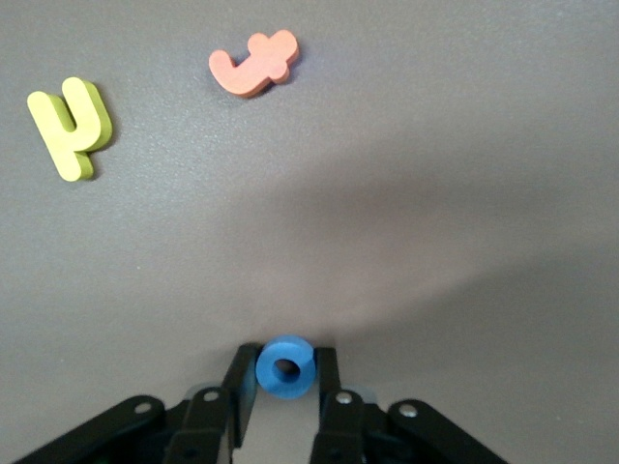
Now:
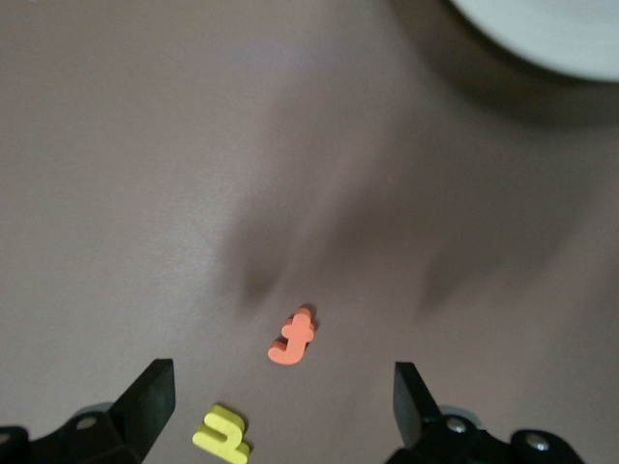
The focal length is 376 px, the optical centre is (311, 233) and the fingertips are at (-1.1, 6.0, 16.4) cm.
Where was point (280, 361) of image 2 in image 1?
[219, 76]
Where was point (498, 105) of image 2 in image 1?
out of view
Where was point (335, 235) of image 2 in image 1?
out of view
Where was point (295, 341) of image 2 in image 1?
[256, 65]
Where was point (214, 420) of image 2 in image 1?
[76, 91]
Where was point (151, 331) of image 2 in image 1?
out of view
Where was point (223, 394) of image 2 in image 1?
[113, 77]
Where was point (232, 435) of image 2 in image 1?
[85, 129]
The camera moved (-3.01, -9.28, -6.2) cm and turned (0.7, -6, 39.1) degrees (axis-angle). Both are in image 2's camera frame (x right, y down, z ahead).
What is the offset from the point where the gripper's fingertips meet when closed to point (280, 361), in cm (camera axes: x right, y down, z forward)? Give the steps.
Same point in image 1: (219, 76)
Lens distortion: small
With the camera's turn undone = (219, 76) rotated by (-0.7, 6, -39.1) degrees = (184, 163)
Shift in y = 163 - 361 = -198 px
Pixels from centre = 163 - 233 = -70 px
Depth = (focal length · move down - pixels from centre · move ahead) / shift = (376 · (-9.28) - (-70) · (-6.2)) / (-198) = (-3489.28 - 434) / (-198) = -3923.28 / (-198) = 19.8 cm
Right of the camera = (x - centre x) · depth / focal length = (280 - 311) · 19.8 / 376 = -1.6 cm
Down from the camera = (y - centre y) · depth / focal length = (361 - 233) · 19.8 / 376 = 6.7 cm
From the fingertips = (right, down, depth) - fingertips = (-1.6, 6.7, 19.8) - (-1.1, 6.0, 16.4) = (-0.5, 0.7, 3.4) cm
Between the fingers? no
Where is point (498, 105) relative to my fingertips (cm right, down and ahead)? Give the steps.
Same point in image 1: out of view, so can't triangulate
Depth ≈ 17.4 cm
Right of the camera = (x - centre x) · depth / focal length = (498 - 311) · 17.4 / 376 = 8.7 cm
Down from the camera = (y - centre y) · depth / focal length = (105 - 233) · 17.4 / 376 = -5.9 cm
From the fingertips = (right, down, depth) - fingertips = (8.7, -5.9, 17.4) - (-1.1, 6.0, 16.4) = (9.8, -11.9, 1.0) cm
Between the fingers? no
